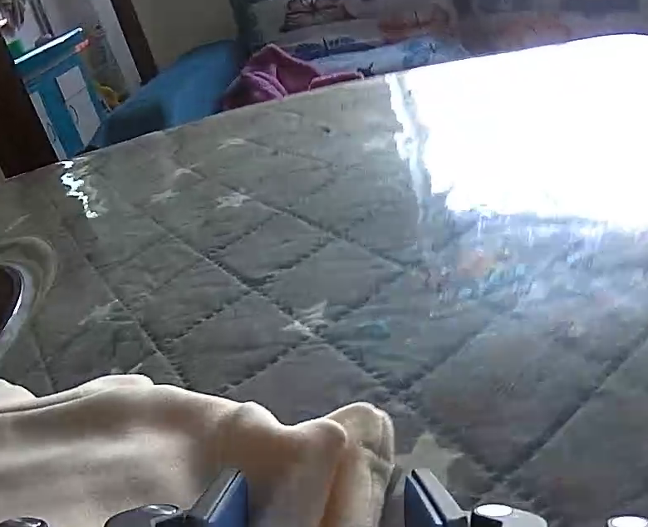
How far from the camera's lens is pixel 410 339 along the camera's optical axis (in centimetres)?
23.3

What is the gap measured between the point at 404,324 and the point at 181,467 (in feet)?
0.36

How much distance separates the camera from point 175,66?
1656 millimetres

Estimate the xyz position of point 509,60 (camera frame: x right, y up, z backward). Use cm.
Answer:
(16.1, 18.1, -50.6)

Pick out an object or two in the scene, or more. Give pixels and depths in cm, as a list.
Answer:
- quilted table cover (573,357): 20.1 cm
- cream garment (58,456): 17.9 cm

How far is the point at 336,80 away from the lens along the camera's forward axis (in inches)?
55.17

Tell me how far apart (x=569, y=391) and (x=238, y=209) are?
246mm

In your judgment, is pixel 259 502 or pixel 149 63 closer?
pixel 259 502

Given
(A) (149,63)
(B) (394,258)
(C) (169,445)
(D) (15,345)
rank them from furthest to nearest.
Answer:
(A) (149,63)
(D) (15,345)
(B) (394,258)
(C) (169,445)

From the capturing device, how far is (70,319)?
325mm

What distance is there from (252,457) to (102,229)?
0.31m

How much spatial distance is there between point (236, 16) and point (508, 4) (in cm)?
82.7

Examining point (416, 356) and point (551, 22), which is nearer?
point (416, 356)

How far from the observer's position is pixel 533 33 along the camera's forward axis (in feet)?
5.13

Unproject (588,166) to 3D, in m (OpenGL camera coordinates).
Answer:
(0.143, 0.055, -0.312)

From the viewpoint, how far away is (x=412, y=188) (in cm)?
34.1

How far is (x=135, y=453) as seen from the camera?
0.565 feet

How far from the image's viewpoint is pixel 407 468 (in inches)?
7.14
